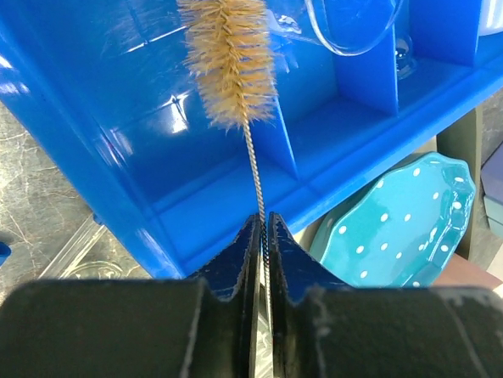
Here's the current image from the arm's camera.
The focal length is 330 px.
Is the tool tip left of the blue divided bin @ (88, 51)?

no

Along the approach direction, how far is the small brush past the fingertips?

0.6in ahead.

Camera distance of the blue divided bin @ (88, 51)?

I'd estimate 6.3in.

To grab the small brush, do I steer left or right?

Pretty sure it's left.

